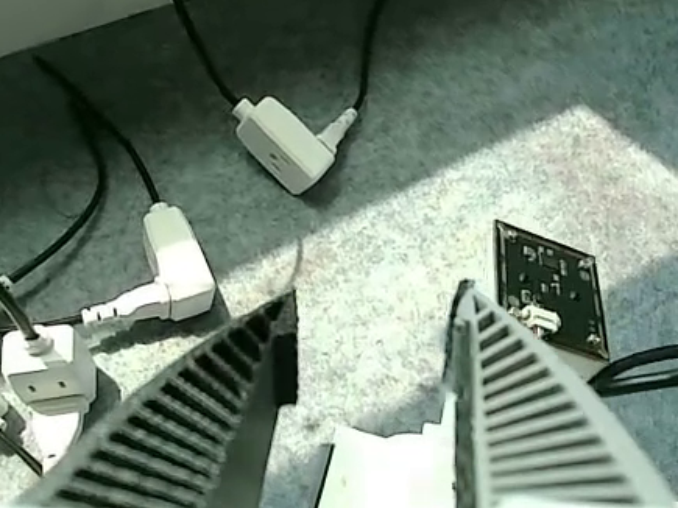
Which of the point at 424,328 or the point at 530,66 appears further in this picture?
the point at 530,66

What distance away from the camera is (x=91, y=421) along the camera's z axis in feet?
1.051

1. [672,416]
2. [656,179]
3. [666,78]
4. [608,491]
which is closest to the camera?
[608,491]

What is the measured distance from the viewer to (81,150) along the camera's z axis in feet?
1.248

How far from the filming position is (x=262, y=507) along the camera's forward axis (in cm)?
31.3

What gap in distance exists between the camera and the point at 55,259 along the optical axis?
353 mm

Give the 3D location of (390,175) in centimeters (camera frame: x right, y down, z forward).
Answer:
(2.9, -4.4, 39.5)

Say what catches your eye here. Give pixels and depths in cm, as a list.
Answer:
- white socket block [45,371]: 28.4 cm
- white plug [284,142]: 35.7 cm

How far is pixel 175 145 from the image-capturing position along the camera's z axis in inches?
15.31

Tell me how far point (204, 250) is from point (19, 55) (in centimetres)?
16.7

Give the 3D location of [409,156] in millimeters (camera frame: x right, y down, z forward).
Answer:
(40, -56, 402)

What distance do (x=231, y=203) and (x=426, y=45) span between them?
16.7 cm

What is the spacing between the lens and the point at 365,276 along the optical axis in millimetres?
365

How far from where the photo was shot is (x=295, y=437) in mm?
327

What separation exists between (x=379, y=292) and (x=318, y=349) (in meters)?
0.044

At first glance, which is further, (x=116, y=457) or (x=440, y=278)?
(x=440, y=278)

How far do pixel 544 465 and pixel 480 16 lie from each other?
0.418 meters

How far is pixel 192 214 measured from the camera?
14.64 inches
